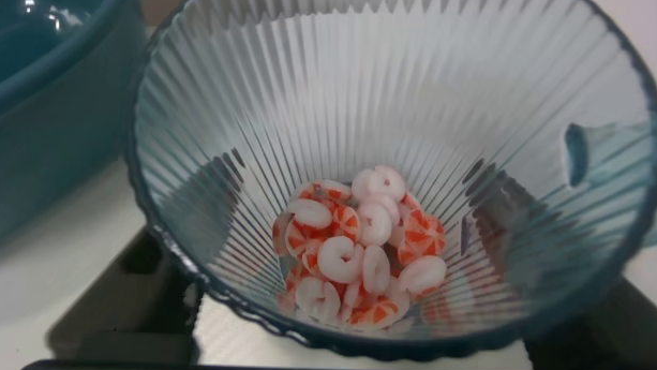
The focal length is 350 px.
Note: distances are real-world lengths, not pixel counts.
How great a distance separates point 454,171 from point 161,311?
114mm

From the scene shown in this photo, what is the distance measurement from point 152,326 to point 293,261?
59mm

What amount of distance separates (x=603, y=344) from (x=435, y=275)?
0.056 meters

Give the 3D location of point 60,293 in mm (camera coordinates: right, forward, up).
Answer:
(-117, 148, -47)

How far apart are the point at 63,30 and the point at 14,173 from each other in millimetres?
140

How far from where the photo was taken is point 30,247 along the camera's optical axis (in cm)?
15.7

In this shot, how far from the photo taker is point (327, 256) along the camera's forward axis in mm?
119

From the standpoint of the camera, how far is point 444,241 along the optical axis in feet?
0.432

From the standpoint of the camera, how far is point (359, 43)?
0.133 meters

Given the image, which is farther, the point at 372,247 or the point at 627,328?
the point at 372,247

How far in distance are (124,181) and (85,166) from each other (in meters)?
0.018

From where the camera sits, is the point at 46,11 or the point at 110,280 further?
the point at 46,11

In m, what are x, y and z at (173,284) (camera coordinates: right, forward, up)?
(-0.034, 0.074, -0.022)

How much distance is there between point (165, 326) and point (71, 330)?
0.016 metres

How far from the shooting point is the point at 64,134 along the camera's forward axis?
13.2 centimetres

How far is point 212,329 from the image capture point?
0.467 ft

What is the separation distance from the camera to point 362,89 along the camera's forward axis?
143 mm

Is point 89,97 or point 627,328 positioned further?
point 89,97

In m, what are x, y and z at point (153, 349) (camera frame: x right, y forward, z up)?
(-0.032, 0.062, -0.030)

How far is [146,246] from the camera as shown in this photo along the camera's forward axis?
7.7 cm

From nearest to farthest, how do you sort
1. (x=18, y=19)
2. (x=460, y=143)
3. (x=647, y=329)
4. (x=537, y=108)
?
(x=647, y=329) → (x=537, y=108) → (x=460, y=143) → (x=18, y=19)

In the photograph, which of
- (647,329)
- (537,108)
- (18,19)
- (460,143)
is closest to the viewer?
(647,329)

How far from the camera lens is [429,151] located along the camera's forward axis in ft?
0.482
